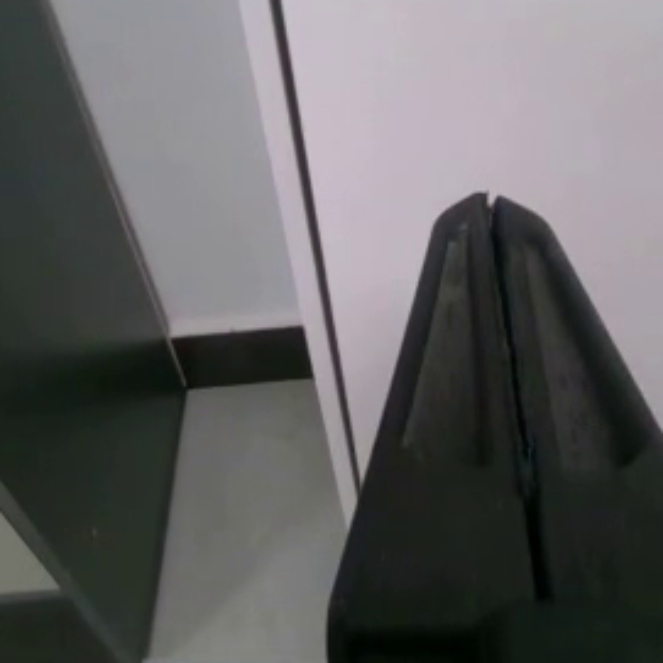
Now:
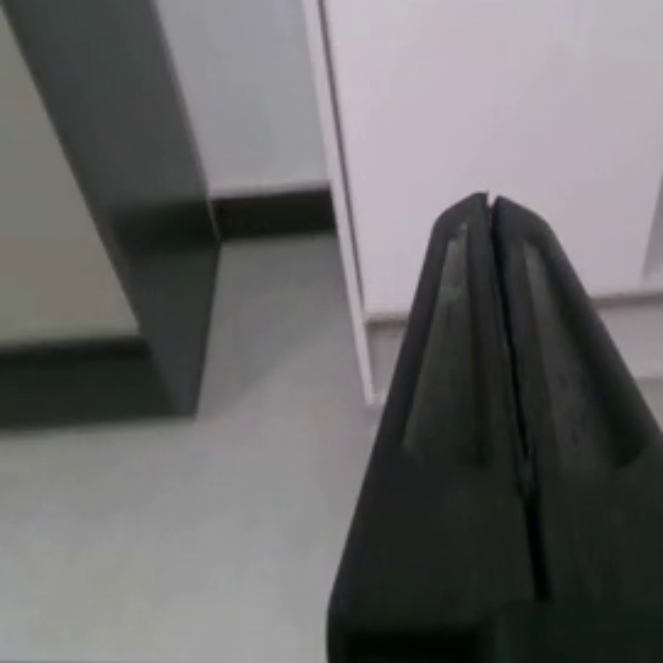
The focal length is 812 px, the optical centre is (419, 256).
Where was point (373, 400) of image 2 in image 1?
hidden
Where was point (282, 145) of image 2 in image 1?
[261, 279]
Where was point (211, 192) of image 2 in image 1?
[173, 330]
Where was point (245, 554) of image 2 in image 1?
out of view
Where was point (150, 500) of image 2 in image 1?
out of view
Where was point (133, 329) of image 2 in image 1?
[44, 589]
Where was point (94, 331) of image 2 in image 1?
out of view
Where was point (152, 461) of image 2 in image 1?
out of view
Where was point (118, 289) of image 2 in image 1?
[17, 553]
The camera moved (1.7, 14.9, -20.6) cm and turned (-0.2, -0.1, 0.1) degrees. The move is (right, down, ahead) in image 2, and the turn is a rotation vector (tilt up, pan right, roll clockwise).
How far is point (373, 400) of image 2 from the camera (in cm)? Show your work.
Match in image 1: hidden, so can't triangulate
Depth ≈ 83.9 cm
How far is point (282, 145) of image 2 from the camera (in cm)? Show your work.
Match in image 1: (261, 279)
Lens distortion: small
Without the rotation = (261, 279) rotated by (0.2, 0.1, -0.1) degrees = (263, 276)
Disparity in y = 276 − 145 = 131 px
Pixels from centre = 276 − 256 = 20 px
Depth = (focal length × move down − pixels from centre × move ahead) / disparity = (812 × 14.9 − 20 × (-20.6)) / 131 = (12098.8 − (-412)) / 131 = 12510.8 / 131 = 95.5 cm
